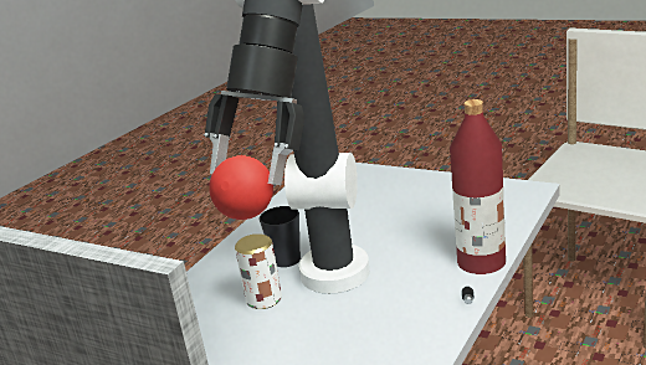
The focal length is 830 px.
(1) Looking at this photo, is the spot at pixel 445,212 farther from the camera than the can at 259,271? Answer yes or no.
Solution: Yes.
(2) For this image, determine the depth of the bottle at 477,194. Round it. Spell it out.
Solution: One hundred forty-one centimetres.
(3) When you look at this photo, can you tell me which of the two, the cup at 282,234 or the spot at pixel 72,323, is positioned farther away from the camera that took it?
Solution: The cup at 282,234.
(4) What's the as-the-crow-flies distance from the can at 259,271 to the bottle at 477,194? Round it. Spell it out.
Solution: Forty centimetres.
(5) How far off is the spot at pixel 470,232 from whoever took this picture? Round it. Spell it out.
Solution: One hundred forty-five centimetres.
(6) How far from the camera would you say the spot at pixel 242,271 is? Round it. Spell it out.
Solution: One hundred forty-five centimetres.
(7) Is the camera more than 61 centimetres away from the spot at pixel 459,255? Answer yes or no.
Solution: Yes.
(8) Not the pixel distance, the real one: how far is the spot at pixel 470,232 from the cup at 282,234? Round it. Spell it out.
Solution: Thirty-five centimetres.
